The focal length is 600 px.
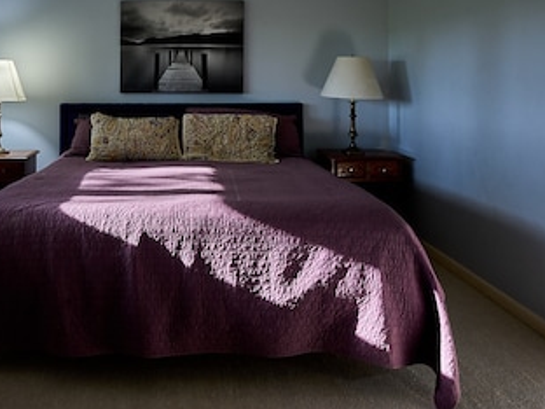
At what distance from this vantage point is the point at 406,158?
4.54 m

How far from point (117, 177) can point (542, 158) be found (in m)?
2.06

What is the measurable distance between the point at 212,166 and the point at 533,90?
5.66 ft

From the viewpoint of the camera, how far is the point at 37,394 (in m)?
2.24

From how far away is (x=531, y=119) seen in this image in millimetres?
3138

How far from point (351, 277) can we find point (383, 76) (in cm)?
285

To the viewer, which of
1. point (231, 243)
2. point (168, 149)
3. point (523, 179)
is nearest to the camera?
point (231, 243)

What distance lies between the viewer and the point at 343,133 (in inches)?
194

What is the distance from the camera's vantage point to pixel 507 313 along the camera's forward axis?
3.37m

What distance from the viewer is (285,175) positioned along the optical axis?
3.42 metres

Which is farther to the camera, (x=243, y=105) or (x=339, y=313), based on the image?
(x=243, y=105)

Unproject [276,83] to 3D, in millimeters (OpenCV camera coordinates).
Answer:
(26, -969, 4806)

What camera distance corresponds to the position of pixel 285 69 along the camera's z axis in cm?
480

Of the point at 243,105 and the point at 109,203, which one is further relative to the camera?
the point at 243,105

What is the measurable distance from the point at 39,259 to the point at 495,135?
2.47 meters

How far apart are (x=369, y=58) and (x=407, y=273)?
2750 mm

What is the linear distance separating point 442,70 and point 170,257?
8.18ft

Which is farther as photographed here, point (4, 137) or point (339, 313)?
point (4, 137)

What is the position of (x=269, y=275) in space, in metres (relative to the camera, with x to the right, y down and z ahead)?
(-0.02, 0.27, 2.41)

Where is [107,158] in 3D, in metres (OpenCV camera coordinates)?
(-1.08, -0.30, 3.85)

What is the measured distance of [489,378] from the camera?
2658mm

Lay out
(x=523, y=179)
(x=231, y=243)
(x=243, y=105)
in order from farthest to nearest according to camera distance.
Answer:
(x=243, y=105)
(x=523, y=179)
(x=231, y=243)

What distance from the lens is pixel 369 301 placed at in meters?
2.44
